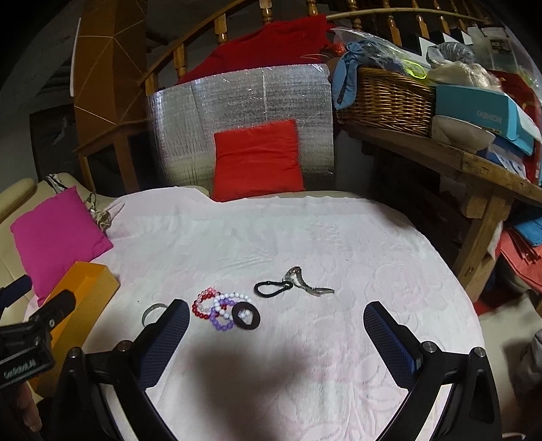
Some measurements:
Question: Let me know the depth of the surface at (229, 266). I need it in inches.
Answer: About 16.6 inches

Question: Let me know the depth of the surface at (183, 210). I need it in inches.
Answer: About 26.7 inches

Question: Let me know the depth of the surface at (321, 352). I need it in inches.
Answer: About 9.4 inches

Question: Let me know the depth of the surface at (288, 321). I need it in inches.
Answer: About 11.5 inches

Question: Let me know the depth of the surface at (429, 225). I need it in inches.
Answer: About 25.7 inches

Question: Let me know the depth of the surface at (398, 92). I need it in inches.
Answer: About 19.1 inches

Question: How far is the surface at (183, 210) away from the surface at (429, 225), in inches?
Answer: About 36.4 inches

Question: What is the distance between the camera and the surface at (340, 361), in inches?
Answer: About 8.7 inches

